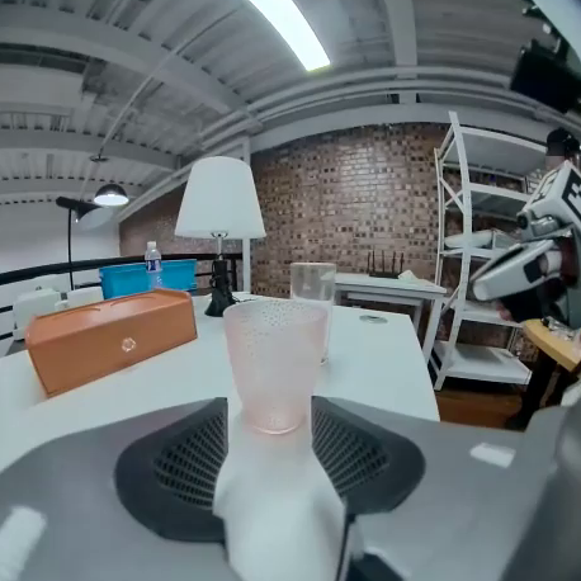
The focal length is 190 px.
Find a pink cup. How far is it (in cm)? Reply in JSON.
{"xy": [274, 338], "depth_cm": 12.3}
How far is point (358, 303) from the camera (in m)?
1.902
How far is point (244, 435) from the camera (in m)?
0.142
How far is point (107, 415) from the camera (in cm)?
13.9
